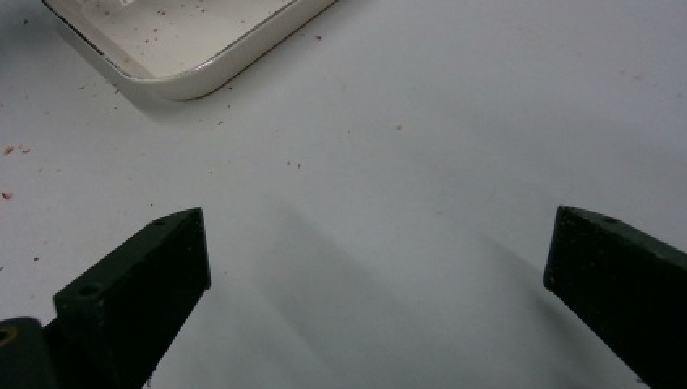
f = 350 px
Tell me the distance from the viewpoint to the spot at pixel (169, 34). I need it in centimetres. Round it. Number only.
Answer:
19
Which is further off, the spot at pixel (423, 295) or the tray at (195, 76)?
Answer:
tray at (195, 76)
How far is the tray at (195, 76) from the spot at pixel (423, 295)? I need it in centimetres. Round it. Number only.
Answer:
13
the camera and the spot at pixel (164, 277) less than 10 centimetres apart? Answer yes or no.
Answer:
yes
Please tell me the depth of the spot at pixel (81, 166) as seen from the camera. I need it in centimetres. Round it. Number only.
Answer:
15
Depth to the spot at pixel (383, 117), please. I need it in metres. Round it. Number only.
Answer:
0.14
